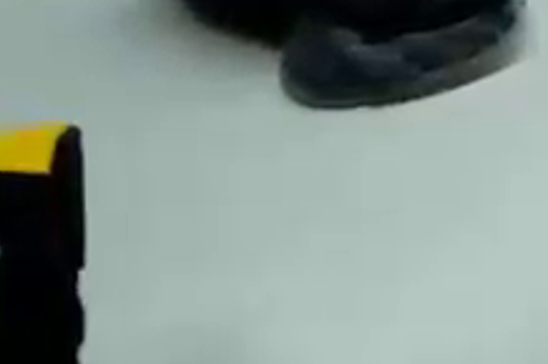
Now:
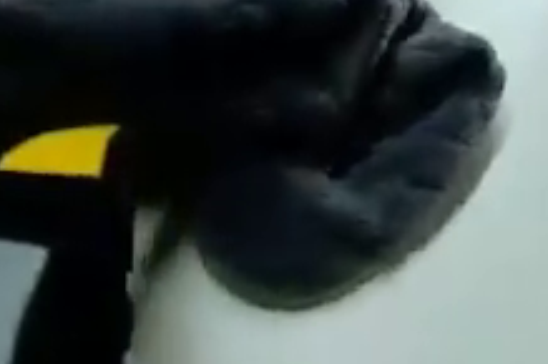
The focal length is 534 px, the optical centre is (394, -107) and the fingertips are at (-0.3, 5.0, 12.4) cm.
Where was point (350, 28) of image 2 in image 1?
out of view
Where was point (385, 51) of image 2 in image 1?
out of view
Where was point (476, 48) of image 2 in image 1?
out of view
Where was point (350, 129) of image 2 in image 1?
[388, 16]
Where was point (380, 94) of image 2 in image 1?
[418, 1]
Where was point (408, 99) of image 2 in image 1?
[439, 10]
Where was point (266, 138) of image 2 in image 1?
[331, 7]
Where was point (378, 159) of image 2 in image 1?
[398, 41]
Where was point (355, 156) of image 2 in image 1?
[387, 35]
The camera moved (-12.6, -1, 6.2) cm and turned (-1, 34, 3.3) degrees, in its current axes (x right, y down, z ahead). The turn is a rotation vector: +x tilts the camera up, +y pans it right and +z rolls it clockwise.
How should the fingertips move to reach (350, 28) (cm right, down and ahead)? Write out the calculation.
Match in image 1: out of view, so can't triangulate
Estimated depth ≈ 15.0 cm
Right of the camera = (x - centre x) · depth / focal length = (350 - 394) · 15.0 / 534 = -1.2 cm
Down from the camera = (y - centre y) · depth / focal length = (28 - (-107)) · 15.0 / 534 = 3.8 cm
From the fingertips = (right, down, depth) - fingertips = (-1.2, 3.8, 15.0) - (-0.3, 5.0, 12.4) = (-0.9, -1.2, 2.6) cm
Between the fingers? no
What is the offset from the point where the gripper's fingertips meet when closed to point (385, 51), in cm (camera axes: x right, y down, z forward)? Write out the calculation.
Match in image 1: out of view, so can't triangulate
Estimated depth ≈ 16.3 cm
Right of the camera ≈ -0.3 cm
Down from the camera ≈ 5.0 cm
From the fingertips = (right, down, depth) - fingertips = (-0.3, 5.0, 16.3) - (-0.3, 5.0, 12.4) = (0.0, 0.0, 3.9) cm
Between the fingers? no
